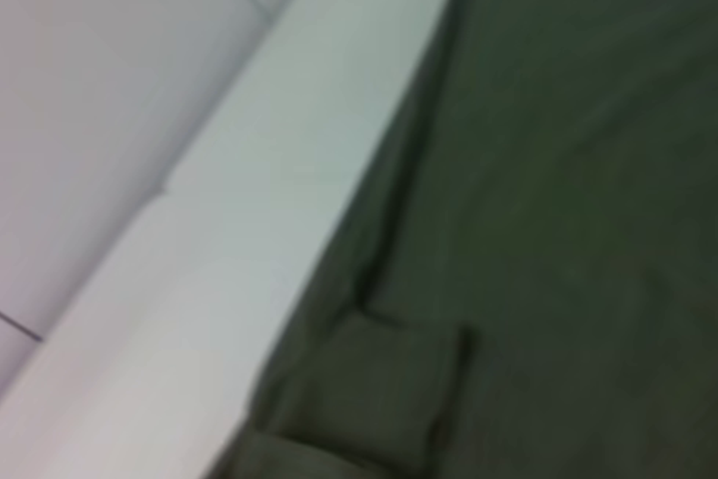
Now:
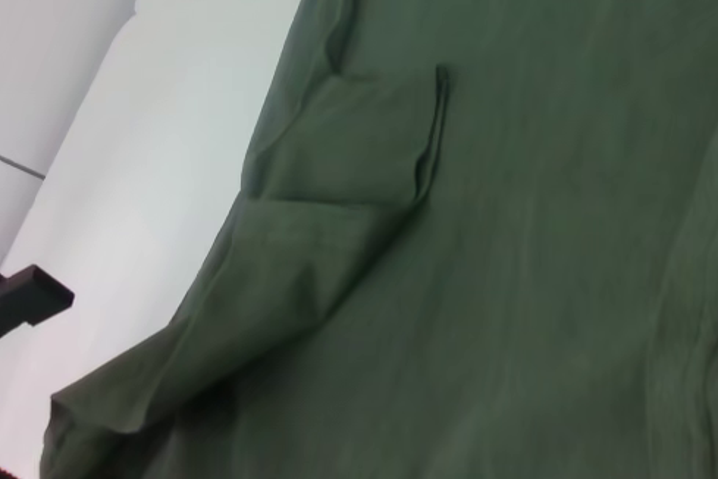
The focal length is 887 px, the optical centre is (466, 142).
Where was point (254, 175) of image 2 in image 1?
[262, 403]
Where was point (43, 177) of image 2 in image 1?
[40, 339]
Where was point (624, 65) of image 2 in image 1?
[647, 376]
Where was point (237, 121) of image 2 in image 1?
[251, 332]
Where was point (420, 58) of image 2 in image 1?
[446, 313]
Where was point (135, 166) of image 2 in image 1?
[139, 355]
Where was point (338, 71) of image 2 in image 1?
[362, 306]
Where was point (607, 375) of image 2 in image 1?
out of view
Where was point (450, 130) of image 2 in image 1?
[467, 399]
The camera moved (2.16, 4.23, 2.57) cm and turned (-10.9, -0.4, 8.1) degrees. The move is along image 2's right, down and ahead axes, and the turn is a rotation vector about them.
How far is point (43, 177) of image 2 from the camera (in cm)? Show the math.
In image 1: (40, 339)
Lens distortion: small
Without the rotation = (40, 339) rotated by (10.9, 0.4, -8.1) degrees = (79, 223)
Disparity in y = 223 - 177 = 46 px
Pixels from centre = 223 - 142 = 81 px
Depth = (focal length * move down - pixels from centre * move ahead) / disparity = (887 * 4.23 - 81 * 2.57) / 46 = (3752.01 - 208.17) / 46 = 3543.84 / 46 = 77.0 cm
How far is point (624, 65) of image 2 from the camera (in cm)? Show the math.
In image 1: (647, 376)
Lens distortion: small
Without the rotation = (647, 376) rotated by (10.9, 0.4, -8.1) degrees = (667, 176)
Disparity in y = 176 - 65 = 111 px
Pixels from centre = 176 - 142 = 34 px
Depth = (focal length * move down - pixels from centre * move ahead) / disparity = (887 * 4.23 - 34 * 2.57) / 111 = (3752.01 - 87.38) / 111 = 3664.63 / 111 = 33.0 cm
